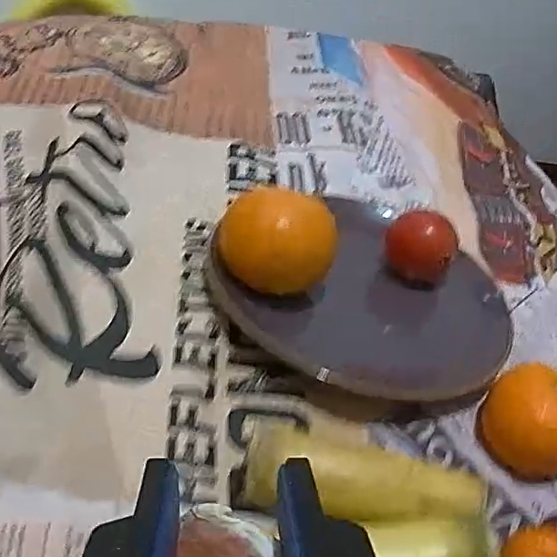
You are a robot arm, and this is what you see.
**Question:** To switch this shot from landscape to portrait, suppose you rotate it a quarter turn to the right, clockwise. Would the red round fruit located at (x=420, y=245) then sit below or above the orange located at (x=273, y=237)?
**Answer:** below

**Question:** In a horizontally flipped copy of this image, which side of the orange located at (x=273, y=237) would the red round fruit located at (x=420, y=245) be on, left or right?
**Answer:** left

